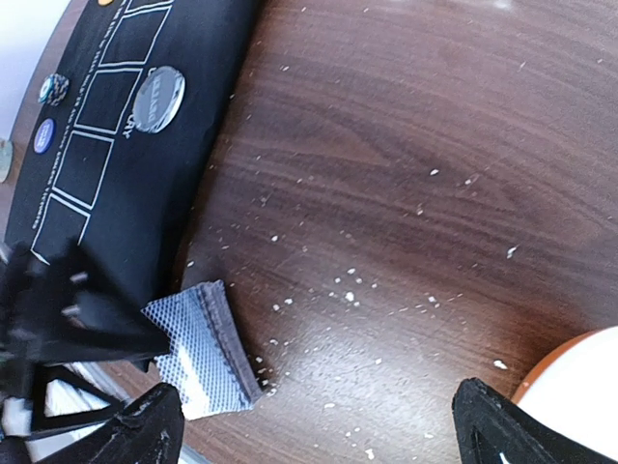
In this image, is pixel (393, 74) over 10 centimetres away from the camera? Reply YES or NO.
YES
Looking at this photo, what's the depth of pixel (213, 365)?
18.6 centimetres
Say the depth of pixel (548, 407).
11.1 centimetres
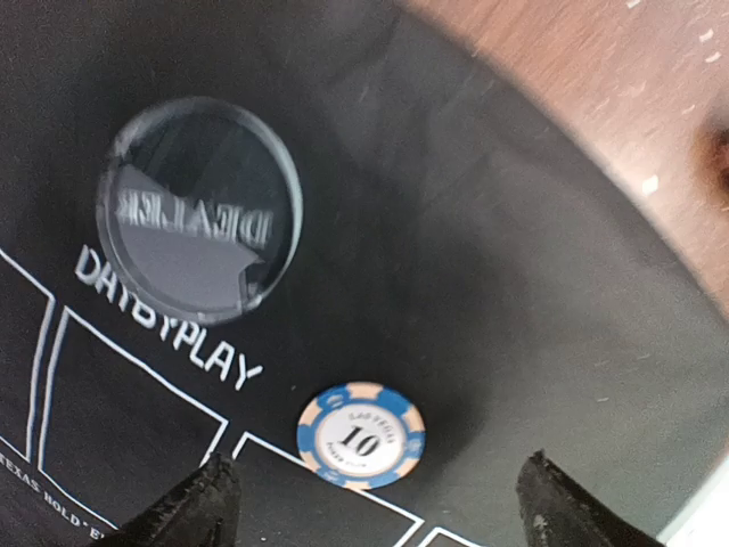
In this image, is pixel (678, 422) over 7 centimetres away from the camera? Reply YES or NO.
YES
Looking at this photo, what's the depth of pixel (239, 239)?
10.1 centimetres
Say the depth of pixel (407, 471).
11.6 centimetres
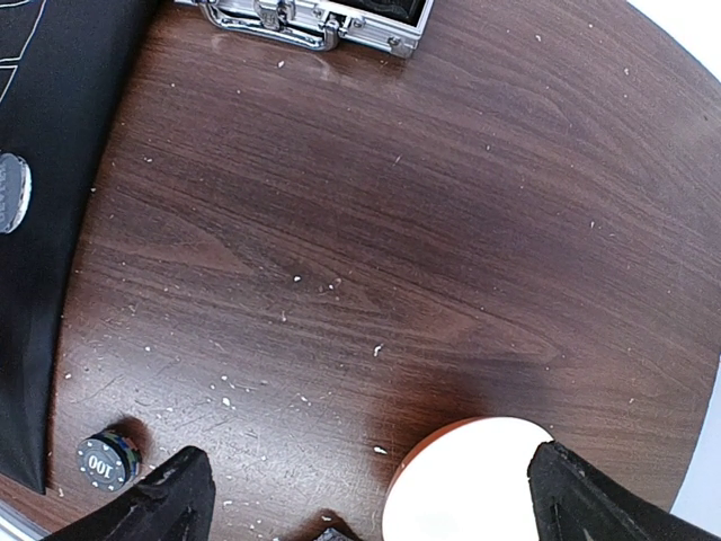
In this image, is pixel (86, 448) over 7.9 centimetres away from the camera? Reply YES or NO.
YES
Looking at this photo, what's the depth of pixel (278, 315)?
23.0 centimetres
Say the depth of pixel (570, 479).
7.0 centimetres
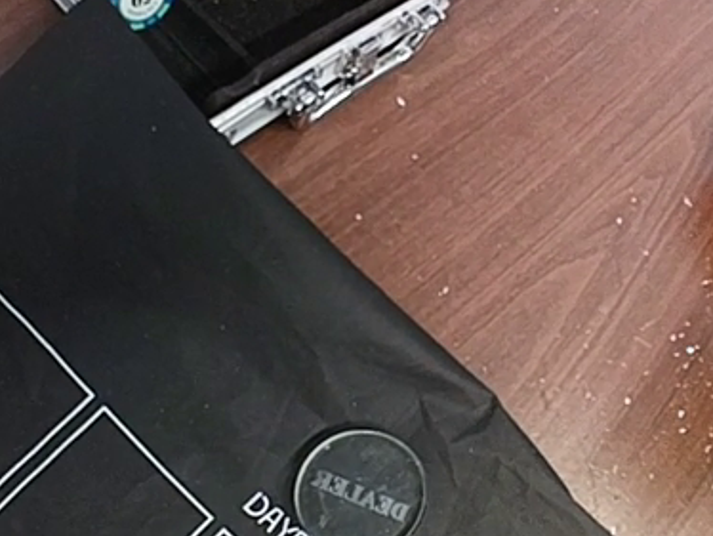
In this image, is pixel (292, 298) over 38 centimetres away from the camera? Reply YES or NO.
NO
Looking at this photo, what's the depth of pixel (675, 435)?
33.7 centimetres
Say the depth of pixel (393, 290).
32.3 centimetres
